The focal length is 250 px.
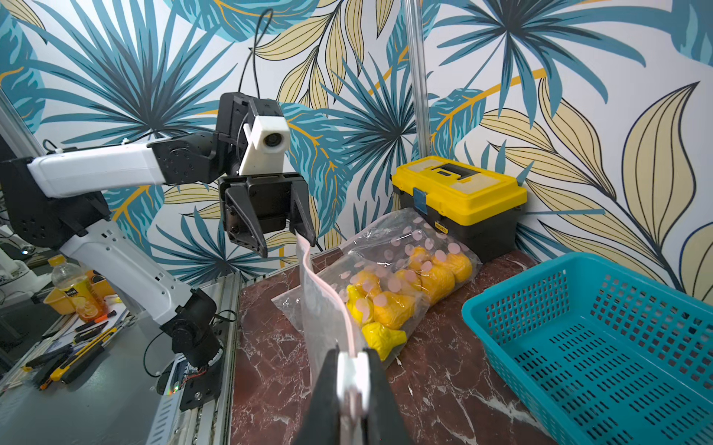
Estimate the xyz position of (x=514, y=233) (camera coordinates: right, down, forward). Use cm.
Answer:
(39.5, 3.3, 60.3)

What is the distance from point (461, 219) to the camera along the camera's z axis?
1.773ft

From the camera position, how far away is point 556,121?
0.486 m

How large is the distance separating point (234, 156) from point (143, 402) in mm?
513

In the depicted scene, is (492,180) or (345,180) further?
(345,180)

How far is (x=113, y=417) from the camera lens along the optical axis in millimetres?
483

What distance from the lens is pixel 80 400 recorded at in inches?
20.92

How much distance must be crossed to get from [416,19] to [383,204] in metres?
0.538

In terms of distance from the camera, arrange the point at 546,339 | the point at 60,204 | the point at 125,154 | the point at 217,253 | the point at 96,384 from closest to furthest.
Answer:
the point at 125,154, the point at 60,204, the point at 546,339, the point at 96,384, the point at 217,253

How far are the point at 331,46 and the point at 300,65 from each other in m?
0.099

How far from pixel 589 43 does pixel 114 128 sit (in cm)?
100.0

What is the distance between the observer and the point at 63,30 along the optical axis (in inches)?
21.12

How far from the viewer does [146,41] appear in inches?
22.93

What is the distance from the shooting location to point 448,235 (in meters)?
0.612

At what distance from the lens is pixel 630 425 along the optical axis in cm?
31.5

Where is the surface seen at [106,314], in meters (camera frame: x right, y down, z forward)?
(-0.753, 0.276, 0.772)

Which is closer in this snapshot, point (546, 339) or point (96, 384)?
point (546, 339)
